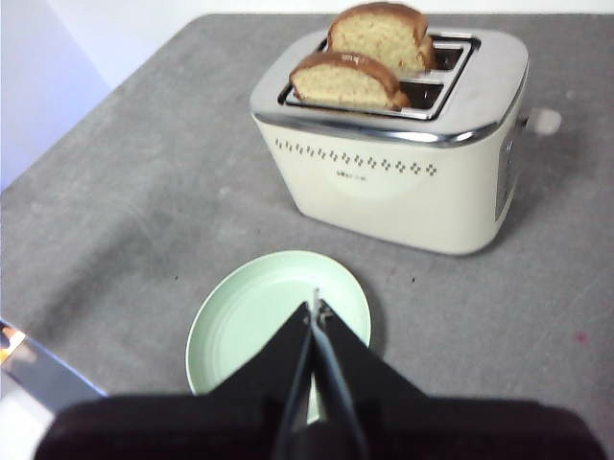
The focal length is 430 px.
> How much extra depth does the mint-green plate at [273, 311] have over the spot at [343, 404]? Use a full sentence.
Taking the spot at [343, 404] as the reference, the mint-green plate at [273, 311] is farther away by 0.40 meters.
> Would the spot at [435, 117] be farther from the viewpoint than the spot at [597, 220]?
Nope
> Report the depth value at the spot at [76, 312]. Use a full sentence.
Relative to the camera, the spot at [76, 312] sits at a depth of 0.57 meters.
